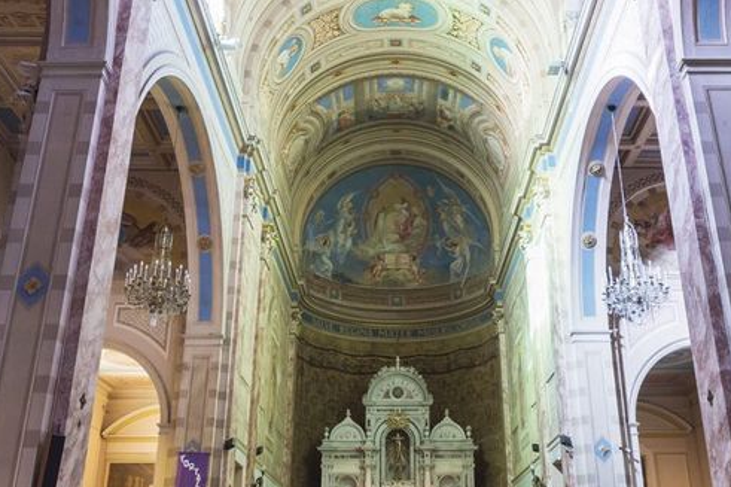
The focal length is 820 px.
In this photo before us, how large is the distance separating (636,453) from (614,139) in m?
4.57

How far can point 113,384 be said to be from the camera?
19.2 meters

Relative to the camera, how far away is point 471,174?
69.3 ft

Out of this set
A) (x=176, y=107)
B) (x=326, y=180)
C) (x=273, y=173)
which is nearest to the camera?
(x=176, y=107)

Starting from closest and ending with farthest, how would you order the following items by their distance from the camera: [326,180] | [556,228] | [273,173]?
[556,228], [273,173], [326,180]

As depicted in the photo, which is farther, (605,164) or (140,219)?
(140,219)

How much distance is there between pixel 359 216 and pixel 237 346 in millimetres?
9710

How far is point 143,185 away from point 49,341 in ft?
28.1

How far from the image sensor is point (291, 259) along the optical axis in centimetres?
1923

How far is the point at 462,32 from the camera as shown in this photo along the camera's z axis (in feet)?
53.3

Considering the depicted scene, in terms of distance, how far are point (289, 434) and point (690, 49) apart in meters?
14.6

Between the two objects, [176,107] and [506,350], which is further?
[506,350]

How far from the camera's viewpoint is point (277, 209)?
17232 mm

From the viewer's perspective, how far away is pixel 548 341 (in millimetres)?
13833

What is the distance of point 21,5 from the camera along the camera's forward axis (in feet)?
33.2

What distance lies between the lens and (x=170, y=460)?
525 inches

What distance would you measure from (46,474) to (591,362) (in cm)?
862

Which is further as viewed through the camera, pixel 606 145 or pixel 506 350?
pixel 506 350

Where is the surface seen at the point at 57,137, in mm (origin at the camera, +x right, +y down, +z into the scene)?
(-2560, -893, 6932)

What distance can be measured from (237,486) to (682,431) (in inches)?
426

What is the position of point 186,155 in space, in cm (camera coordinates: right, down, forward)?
(-254, -128, 1185)

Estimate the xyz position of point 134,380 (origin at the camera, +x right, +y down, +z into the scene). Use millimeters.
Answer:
(-5254, 3108, 19193)

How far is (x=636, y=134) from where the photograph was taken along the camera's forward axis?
13.0 meters
